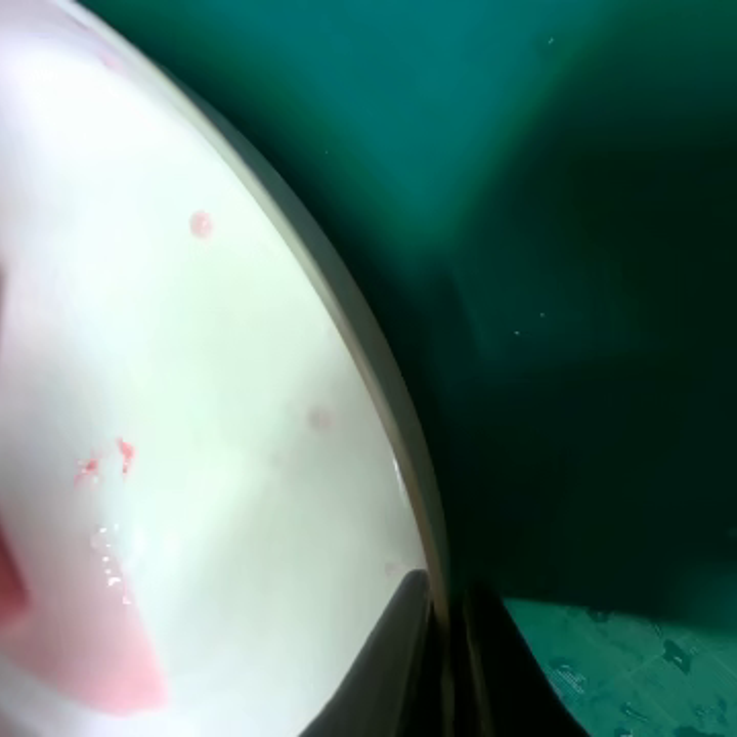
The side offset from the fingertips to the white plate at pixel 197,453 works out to 4 centimeters to the left.
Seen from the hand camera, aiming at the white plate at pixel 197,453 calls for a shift up.
